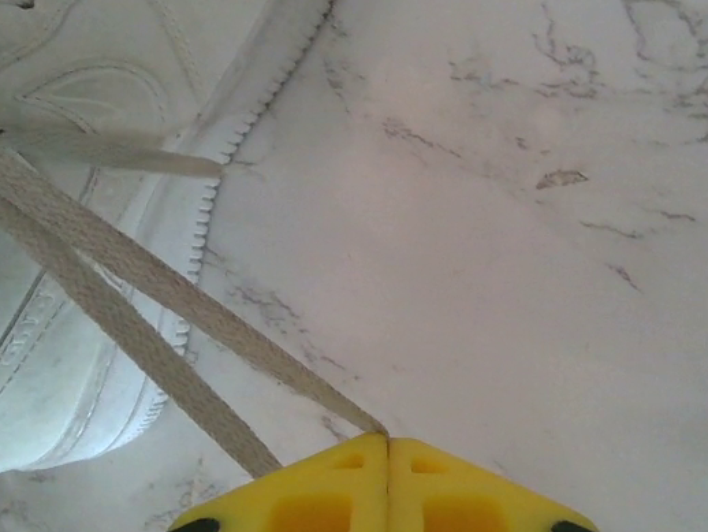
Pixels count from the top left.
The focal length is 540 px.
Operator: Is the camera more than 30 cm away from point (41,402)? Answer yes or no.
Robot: No.
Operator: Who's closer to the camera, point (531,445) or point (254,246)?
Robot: Of point (531,445) and point (254,246), the lower depth value goes to point (531,445).
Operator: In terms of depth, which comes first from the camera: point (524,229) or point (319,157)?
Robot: In the comparison between point (524,229) and point (319,157), the closer to the camera is point (524,229).
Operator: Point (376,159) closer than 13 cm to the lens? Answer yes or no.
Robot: No.
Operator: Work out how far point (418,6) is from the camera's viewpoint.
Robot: The depth of point (418,6) is 18.2 cm.
